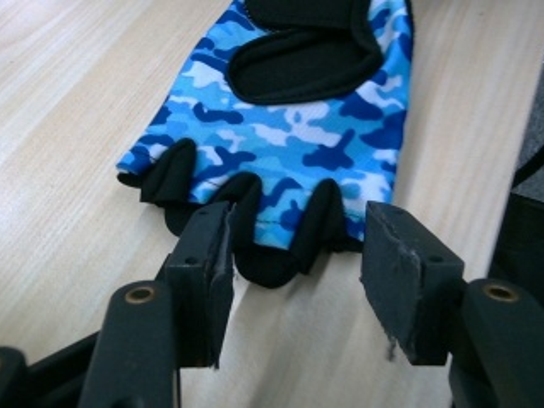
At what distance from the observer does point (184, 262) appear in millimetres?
70

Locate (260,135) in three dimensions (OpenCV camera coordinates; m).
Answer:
(-0.004, -0.023, 0.126)

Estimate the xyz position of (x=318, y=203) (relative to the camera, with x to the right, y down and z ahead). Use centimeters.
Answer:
(1.5, 0.0, 11.6)

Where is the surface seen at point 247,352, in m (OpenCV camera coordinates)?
(-0.008, 0.046, 0.113)

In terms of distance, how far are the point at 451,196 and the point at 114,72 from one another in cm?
16.0

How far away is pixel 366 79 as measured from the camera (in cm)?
12.6

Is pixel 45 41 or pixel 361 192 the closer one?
pixel 361 192

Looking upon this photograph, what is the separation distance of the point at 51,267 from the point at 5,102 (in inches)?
3.84

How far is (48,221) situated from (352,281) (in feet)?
0.39

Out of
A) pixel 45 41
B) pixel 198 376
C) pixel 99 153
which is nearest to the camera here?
pixel 198 376

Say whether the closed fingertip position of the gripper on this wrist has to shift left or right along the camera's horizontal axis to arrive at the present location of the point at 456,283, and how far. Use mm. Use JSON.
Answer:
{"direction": "right", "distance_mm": 25}

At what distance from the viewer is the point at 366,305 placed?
116 mm

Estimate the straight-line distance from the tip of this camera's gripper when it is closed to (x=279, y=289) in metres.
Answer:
0.02

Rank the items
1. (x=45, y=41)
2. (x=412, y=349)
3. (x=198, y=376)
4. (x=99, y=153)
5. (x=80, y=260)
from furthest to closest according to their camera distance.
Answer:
(x=45, y=41) → (x=99, y=153) → (x=80, y=260) → (x=198, y=376) → (x=412, y=349)

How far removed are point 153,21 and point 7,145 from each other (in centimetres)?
9.5

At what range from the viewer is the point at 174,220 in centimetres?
12.8

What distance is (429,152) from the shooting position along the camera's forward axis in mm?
139

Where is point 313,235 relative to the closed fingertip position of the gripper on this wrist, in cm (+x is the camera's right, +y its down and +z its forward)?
(0.4, 0.2, 0.0)

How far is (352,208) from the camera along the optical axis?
0.387 ft

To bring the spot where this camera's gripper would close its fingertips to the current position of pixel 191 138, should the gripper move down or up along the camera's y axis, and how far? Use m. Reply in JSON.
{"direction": "up", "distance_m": 0.030}

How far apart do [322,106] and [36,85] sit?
14.6 cm

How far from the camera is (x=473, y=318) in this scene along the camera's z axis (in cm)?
6.2

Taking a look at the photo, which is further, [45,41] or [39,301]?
[45,41]

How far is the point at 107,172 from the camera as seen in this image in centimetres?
15.1

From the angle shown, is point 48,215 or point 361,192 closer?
point 361,192

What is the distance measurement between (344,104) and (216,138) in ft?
0.15

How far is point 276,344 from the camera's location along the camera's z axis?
11.4cm
